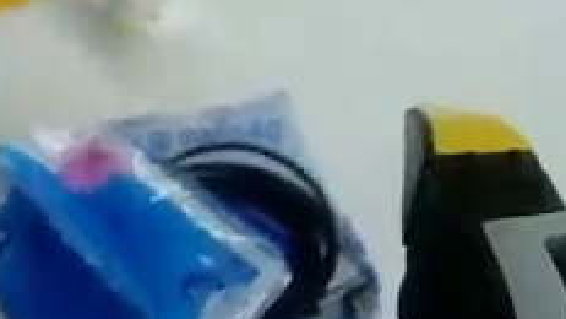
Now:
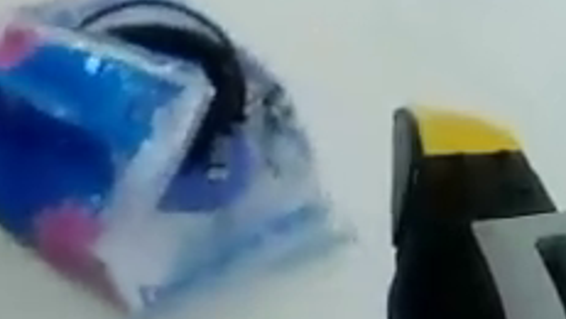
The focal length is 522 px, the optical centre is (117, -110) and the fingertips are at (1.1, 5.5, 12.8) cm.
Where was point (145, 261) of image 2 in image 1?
out of view
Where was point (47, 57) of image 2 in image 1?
[117, 188]
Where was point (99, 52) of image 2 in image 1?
[165, 192]
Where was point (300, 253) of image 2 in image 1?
out of view
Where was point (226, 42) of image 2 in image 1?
[325, 204]
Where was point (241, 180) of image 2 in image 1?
out of view
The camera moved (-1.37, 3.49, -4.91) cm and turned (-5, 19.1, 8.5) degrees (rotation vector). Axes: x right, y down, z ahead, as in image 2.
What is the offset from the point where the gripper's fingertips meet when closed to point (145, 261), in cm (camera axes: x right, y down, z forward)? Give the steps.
Match in image 1: out of view, so can't triangulate
Estimated depth ≈ 18.4 cm
Right of the camera ≈ 1.2 cm
Down from the camera ≈ 16.1 cm
From the fingertips = (right, down, depth) − fingertips = (1.2, 16.1, 18.4) − (1.1, 5.5, 12.8) = (0.1, 10.6, 5.6) cm
Is that point where the fingertips would close? no
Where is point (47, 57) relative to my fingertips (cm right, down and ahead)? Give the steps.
Match in image 1: (117, 188)
Lens distortion: too large to triangulate
Estimated depth ≈ 26.3 cm
Right of the camera ≈ -3.7 cm
Down from the camera ≈ 8.8 cm
From the fingertips = (right, down, depth) − fingertips = (-3.7, 8.8, 26.3) − (1.1, 5.5, 12.8) = (-4.8, 3.3, 13.5) cm
Is that point where the fingertips would close? no
